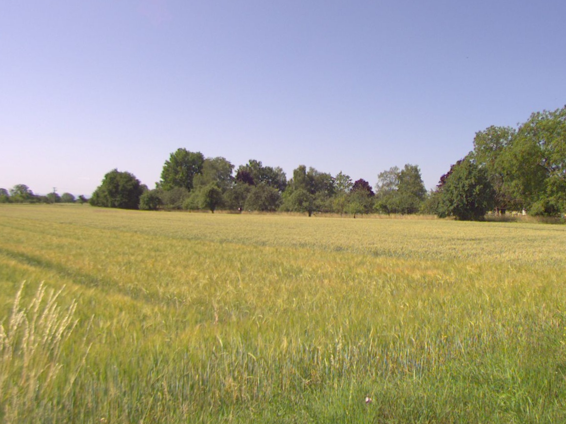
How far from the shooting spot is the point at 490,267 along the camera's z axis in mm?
11917

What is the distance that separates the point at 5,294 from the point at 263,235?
57.4 ft

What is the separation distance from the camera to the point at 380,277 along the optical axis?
35.4ft

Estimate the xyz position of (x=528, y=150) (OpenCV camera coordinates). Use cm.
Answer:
(2939, -705, 5555)

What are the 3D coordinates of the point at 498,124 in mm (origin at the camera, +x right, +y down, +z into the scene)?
(33944, -13195, 73420)

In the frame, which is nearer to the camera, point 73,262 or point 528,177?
point 73,262

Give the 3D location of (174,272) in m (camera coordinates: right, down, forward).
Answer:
(-2.74, 1.49, 12.64)

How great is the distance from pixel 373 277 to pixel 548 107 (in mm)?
60735

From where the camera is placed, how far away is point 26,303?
798 cm

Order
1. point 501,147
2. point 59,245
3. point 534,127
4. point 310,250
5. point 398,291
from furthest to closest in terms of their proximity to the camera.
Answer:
point 501,147 > point 534,127 > point 59,245 > point 310,250 > point 398,291

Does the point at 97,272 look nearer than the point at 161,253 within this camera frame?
Yes

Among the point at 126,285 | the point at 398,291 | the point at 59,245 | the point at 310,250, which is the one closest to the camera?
the point at 398,291

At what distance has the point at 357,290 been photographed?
9.33m

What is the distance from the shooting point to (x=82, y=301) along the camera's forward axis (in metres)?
8.11

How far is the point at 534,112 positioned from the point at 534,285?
61850mm

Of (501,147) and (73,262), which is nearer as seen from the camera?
(73,262)

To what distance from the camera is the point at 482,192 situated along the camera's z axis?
60.0 meters

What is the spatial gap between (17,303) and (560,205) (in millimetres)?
59592

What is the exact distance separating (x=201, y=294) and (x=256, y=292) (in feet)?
3.34

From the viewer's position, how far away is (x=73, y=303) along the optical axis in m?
7.90

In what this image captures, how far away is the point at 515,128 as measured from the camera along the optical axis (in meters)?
73.9

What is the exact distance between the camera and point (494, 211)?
7274 cm

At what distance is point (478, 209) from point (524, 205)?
15.0 meters
